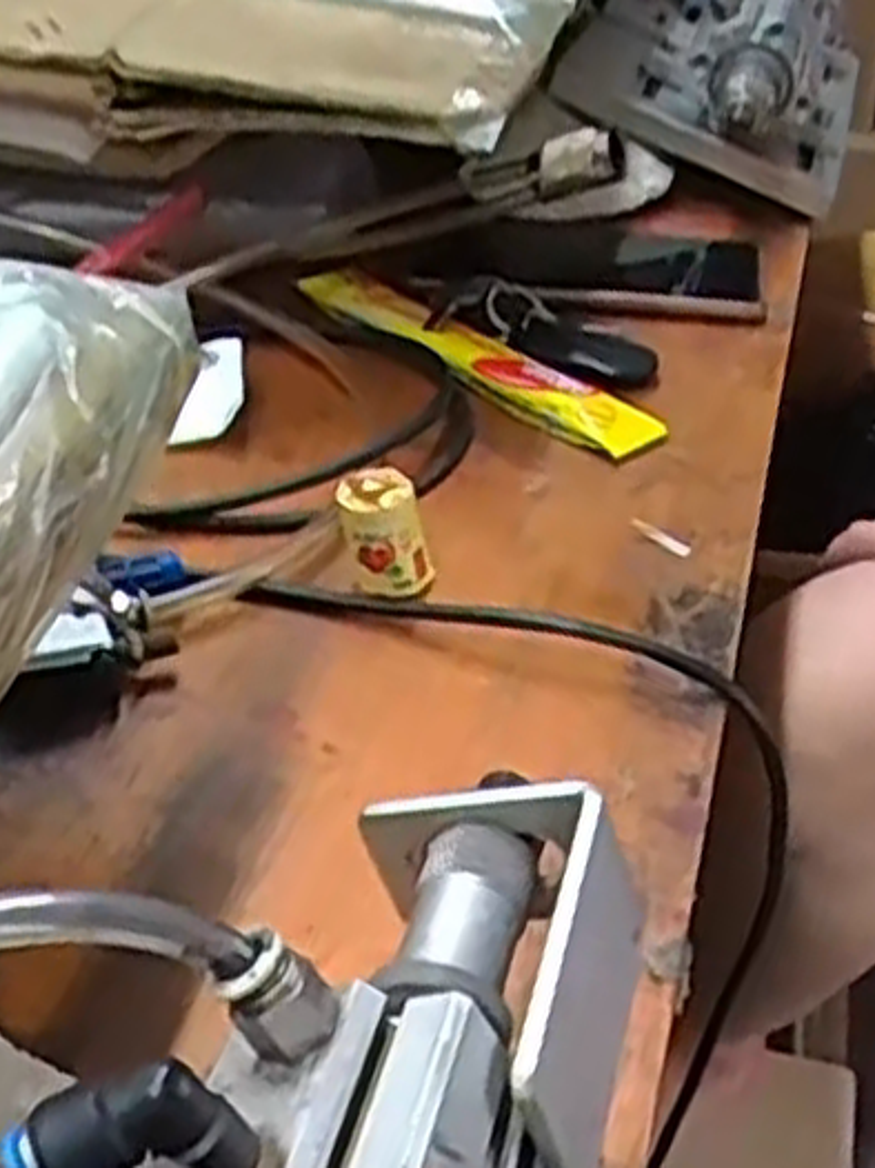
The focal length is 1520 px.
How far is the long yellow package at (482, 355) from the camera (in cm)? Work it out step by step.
Edge pixels: (300, 279), (651, 448)
True size ≈ 16.9 cm
Size in pixels = √((651 - 300)² + (448 - 279)²) = 390 px
Depth = focal length · true size / size in pixels = 1520 · 16.9 / 390 = 65.9 cm
